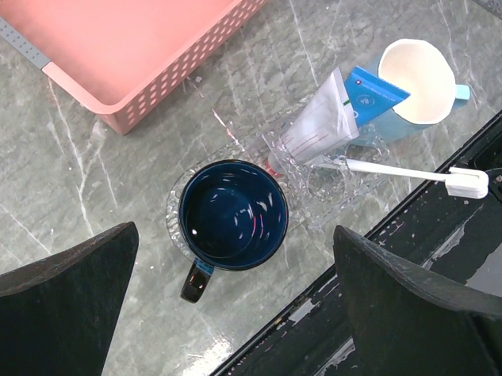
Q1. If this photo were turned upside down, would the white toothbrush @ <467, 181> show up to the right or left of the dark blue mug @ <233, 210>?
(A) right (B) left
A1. (B)

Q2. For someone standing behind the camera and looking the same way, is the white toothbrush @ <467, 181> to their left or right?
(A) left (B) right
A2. (B)

